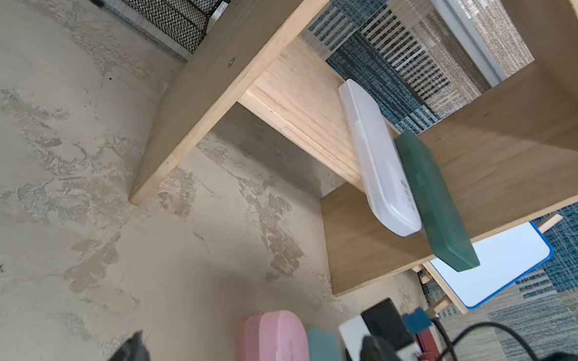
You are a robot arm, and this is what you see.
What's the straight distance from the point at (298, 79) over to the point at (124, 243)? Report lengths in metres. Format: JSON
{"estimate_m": 0.26}
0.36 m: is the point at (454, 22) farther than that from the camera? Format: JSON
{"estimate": true}
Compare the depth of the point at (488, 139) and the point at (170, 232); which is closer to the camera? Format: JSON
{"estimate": "point at (170, 232)"}
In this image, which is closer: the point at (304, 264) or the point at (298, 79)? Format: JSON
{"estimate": "point at (298, 79)"}
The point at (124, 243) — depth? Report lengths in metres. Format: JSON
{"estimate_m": 0.35}
